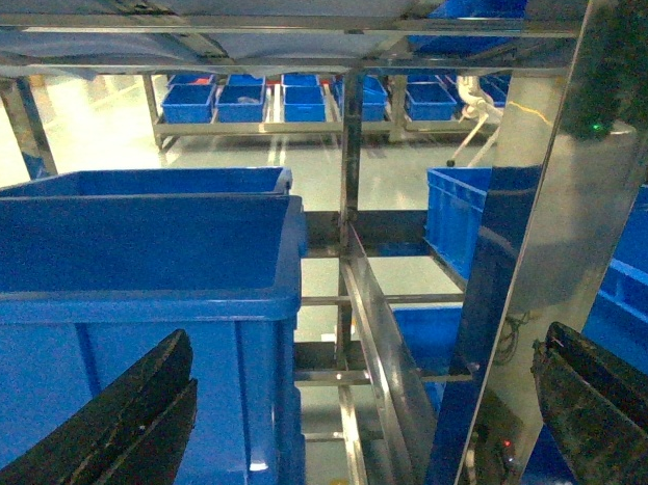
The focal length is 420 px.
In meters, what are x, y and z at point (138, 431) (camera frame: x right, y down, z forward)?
(-0.034, 0.035, 0.076)

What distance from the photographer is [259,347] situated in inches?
11.07

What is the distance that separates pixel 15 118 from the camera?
2.818 ft

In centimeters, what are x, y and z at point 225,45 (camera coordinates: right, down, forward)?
(-10.8, -21.6, 46.1)

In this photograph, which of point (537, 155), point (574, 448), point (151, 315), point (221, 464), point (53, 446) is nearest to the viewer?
point (53, 446)

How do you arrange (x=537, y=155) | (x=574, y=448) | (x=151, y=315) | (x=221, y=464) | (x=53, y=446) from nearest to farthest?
(x=53, y=446), (x=574, y=448), (x=537, y=155), (x=151, y=315), (x=221, y=464)

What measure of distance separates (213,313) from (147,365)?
0.577 ft

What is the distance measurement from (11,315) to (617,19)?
1.049ft

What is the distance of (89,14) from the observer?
318 millimetres

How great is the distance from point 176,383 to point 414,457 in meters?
0.37

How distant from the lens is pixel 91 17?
323 millimetres

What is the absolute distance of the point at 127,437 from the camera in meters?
0.07

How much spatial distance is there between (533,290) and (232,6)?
28.0cm

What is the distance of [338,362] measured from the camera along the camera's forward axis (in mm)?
1123

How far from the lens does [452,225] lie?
798 millimetres

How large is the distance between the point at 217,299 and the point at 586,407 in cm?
20.8

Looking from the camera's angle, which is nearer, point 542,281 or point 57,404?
point 542,281

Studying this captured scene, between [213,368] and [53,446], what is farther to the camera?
[213,368]

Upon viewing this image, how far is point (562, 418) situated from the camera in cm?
9.1

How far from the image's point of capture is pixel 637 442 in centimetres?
7.2

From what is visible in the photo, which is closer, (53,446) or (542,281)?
(53,446)

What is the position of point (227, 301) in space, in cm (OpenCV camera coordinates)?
(-5.9, 3.6, 25.5)

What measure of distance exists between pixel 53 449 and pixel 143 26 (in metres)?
0.35
